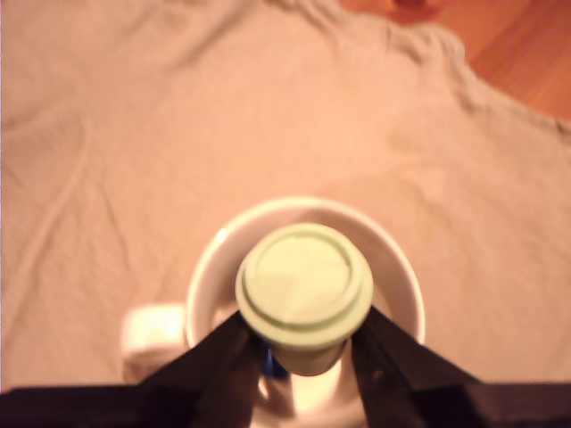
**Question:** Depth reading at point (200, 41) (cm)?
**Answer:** 27.7 cm

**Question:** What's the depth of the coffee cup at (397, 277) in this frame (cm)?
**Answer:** 14.8 cm

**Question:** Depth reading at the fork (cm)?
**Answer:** This image doesn't seem to have a fork in it.

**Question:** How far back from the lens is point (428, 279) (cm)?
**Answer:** 22.4 cm

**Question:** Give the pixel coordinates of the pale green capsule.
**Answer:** (303, 295)

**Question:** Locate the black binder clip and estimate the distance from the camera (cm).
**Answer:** This photo doesn't show any black binder clip.

